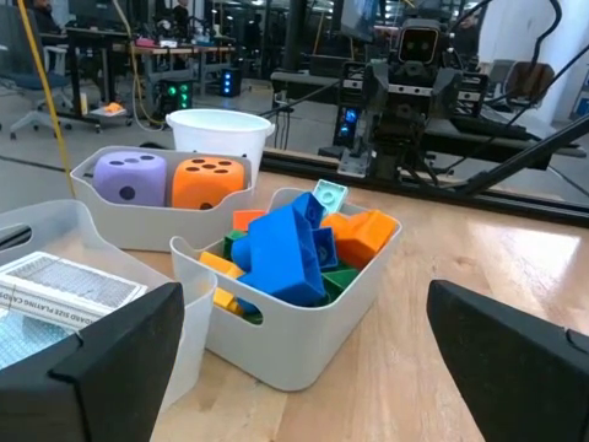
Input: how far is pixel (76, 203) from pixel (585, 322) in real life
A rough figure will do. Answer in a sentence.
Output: The distance from pixel (585, 322) to pixel (76, 203) is 52 cm.
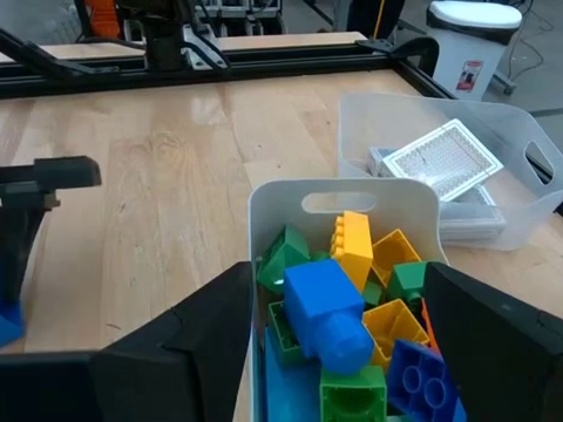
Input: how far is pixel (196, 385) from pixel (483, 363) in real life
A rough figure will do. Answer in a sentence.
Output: The distance from pixel (483, 363) to pixel (196, 385) is 6 cm.
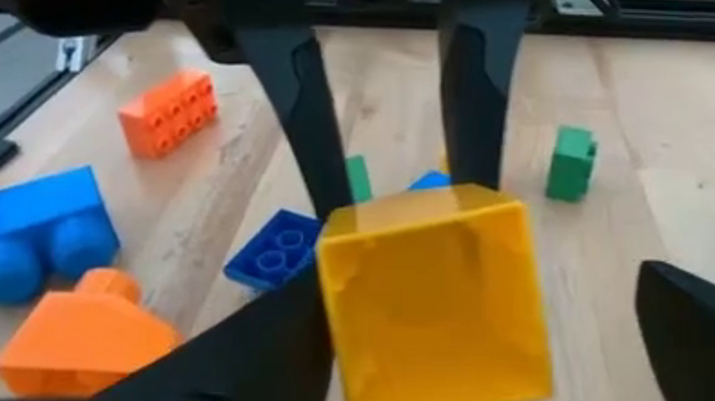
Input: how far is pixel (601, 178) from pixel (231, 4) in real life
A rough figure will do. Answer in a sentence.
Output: The distance from pixel (231, 4) to pixel (601, 178) is 29 cm.
